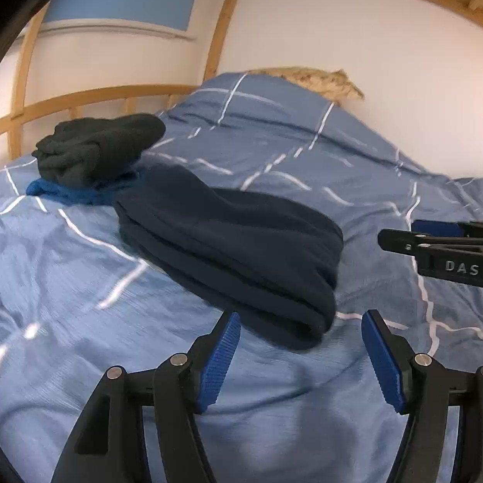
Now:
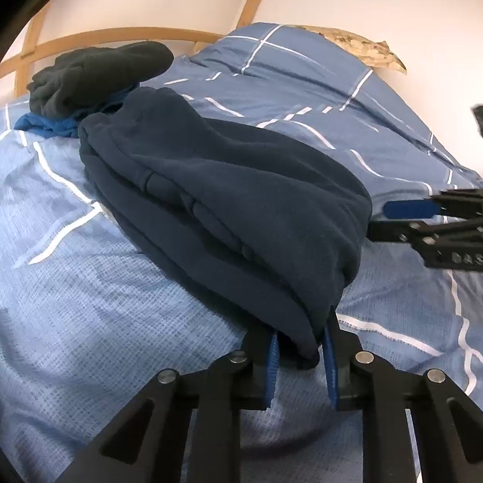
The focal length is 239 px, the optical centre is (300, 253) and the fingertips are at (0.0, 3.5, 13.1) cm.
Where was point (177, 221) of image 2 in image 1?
[216, 269]
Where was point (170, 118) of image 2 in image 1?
[187, 191]
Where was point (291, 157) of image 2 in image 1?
[279, 212]
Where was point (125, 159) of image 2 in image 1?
[170, 229]
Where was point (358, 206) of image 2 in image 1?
[330, 241]
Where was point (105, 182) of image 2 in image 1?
[151, 244]
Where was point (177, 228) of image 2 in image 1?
[218, 273]
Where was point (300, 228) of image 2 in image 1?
[296, 265]
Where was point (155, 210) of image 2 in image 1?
[198, 262]
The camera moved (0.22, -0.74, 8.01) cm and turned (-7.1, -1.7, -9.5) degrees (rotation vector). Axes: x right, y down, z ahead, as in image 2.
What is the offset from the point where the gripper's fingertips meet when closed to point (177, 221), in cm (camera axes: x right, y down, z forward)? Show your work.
In image 1: (216, 269)
Lens distortion: too large to triangulate
Depth by eye: about 11.3 cm
Right of the camera: about -6.4 cm
Down from the camera: about -1.7 cm
From the fingertips = (right, down, depth) - fingertips = (-6.4, -1.7, 11.3) - (0.0, 3.5, 13.1) = (-6.4, -5.2, -1.8) cm
Is that point where the fingertips would close? no
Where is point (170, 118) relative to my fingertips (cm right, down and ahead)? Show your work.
In image 1: (187, 191)
Lens distortion: too large to triangulate
Depth by eye: about 13.9 cm
Right of the camera: about -9.7 cm
Down from the camera: about -10.1 cm
From the fingertips = (right, down, depth) - fingertips = (-9.7, -10.1, 13.9) - (0.0, 3.5, 13.1) = (-9.7, -13.6, 0.8) cm
Is that point where the fingertips would close? no
